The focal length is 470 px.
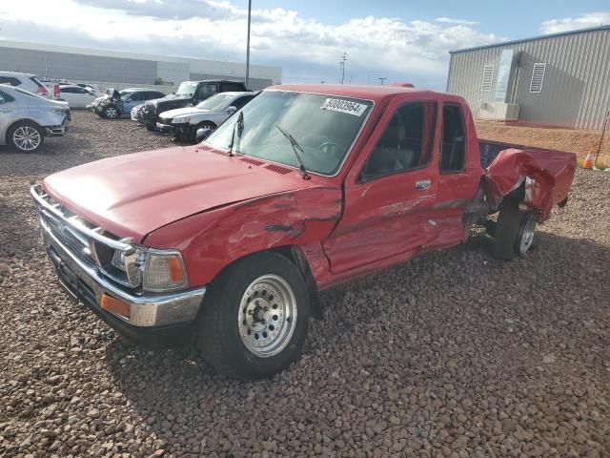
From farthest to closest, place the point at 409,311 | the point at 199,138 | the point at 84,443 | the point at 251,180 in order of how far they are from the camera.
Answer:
the point at 199,138
the point at 409,311
the point at 251,180
the point at 84,443

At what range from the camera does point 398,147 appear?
3.92m

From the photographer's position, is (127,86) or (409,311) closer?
(409,311)

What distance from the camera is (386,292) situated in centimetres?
445

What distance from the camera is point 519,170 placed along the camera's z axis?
16.9 ft

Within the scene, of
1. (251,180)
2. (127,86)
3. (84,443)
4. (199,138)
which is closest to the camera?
(84,443)

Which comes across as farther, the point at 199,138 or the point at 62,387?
the point at 199,138

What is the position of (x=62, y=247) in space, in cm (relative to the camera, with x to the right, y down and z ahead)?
(-162, 12, 314)

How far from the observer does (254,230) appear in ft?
9.28

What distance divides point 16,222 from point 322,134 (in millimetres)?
4447

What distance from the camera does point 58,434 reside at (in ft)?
8.36

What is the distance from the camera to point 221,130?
4430 mm

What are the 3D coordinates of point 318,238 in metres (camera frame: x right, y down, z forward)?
(0.10, 0.06, 3.28)

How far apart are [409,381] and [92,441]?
197cm

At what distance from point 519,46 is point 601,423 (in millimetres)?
23823

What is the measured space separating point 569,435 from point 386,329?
4.73 feet

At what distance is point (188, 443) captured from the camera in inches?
101

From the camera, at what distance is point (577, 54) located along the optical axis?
788 inches

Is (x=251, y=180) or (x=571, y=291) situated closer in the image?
(x=251, y=180)

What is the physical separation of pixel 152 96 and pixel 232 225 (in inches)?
895

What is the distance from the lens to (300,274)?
3.23m

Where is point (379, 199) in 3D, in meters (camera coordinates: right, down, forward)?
(0.58, -0.22, 3.61)

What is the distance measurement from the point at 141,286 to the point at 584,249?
578 centimetres
